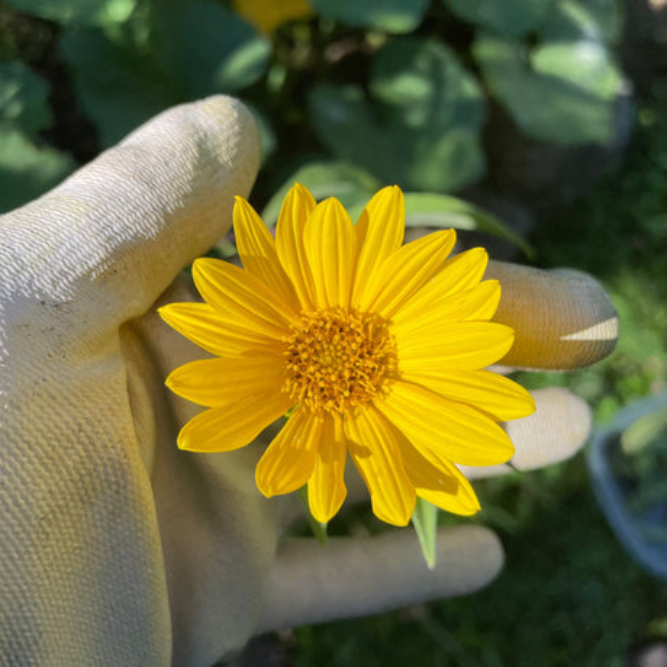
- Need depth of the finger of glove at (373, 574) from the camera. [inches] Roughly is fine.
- 11 inches
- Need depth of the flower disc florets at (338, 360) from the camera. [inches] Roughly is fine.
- 8 inches
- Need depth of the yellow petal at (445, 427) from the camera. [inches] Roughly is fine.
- 8 inches
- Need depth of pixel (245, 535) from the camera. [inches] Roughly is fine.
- 9 inches
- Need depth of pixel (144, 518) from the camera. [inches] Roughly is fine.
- 8 inches
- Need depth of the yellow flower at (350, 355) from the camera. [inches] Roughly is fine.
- 8 inches
